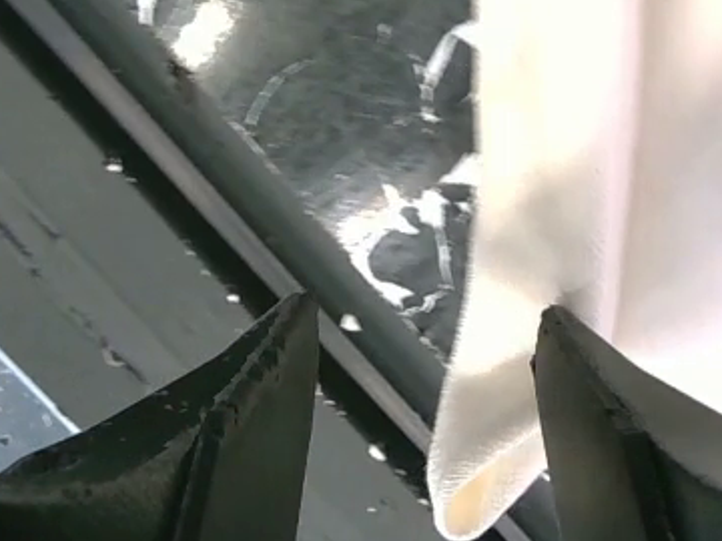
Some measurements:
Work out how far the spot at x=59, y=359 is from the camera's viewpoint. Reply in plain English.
The z-distance from the camera to the spot at x=59, y=359 is 0.287 metres.
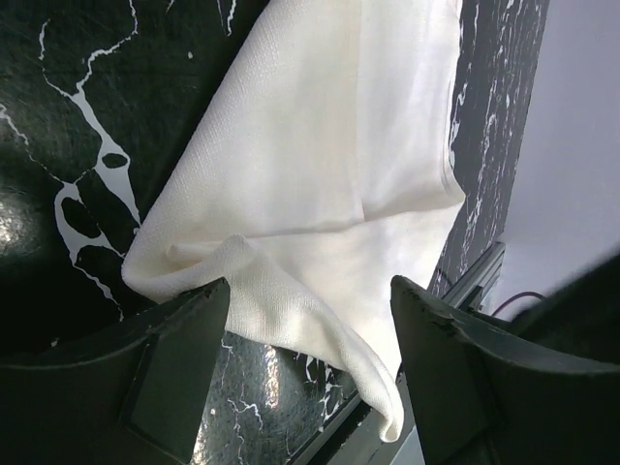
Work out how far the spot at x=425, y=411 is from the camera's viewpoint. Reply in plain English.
The z-distance from the camera to the spot at x=425, y=411 is 0.105 metres.
